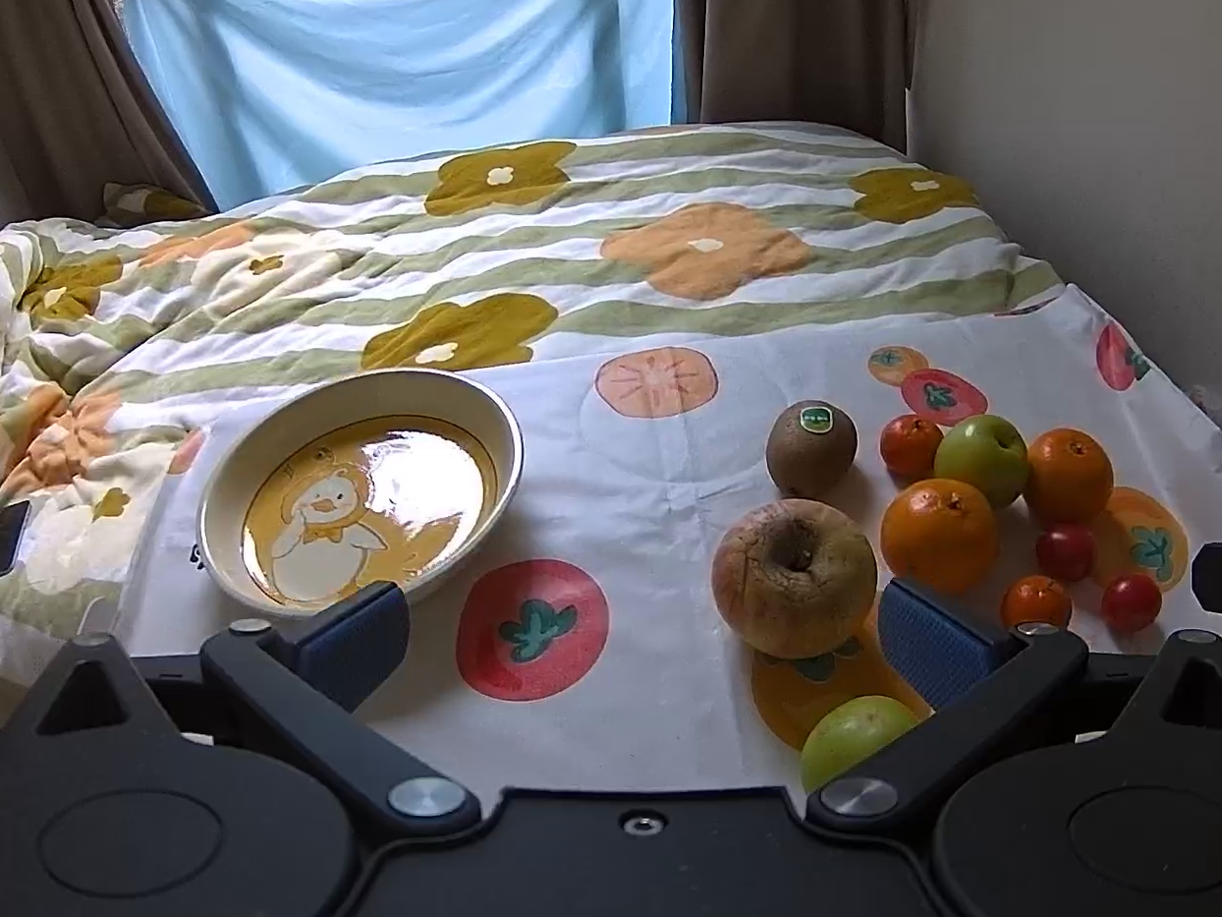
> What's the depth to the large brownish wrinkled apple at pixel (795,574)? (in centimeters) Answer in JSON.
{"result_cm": 29.5}
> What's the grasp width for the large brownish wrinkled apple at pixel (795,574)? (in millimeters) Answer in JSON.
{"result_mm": 68}
